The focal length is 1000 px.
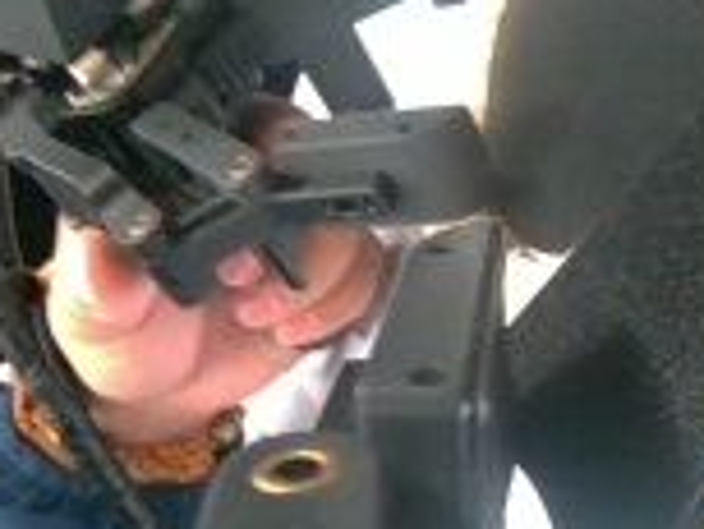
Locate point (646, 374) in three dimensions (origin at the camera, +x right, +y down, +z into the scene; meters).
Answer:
(0.032, 0.012, 0.106)

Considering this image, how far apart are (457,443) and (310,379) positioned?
0.299m

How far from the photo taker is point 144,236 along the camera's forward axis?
218 millimetres

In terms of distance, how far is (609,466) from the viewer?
0.101 m

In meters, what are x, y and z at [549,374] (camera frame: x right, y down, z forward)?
(0.022, 0.012, 0.110)

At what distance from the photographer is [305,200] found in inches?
8.20

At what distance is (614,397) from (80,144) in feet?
0.554

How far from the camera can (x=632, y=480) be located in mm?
97

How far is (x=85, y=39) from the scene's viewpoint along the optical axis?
0.812 feet

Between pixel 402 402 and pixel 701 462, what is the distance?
0.034m

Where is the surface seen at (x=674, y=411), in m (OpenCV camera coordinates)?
(0.033, 0.015, 0.099)

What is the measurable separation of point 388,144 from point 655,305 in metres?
0.087

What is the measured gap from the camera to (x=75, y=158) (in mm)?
236

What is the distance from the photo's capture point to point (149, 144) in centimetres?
22.9

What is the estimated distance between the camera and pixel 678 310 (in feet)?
0.355

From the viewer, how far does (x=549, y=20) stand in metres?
0.200

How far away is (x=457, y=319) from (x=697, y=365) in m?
0.030

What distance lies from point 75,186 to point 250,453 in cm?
16.7
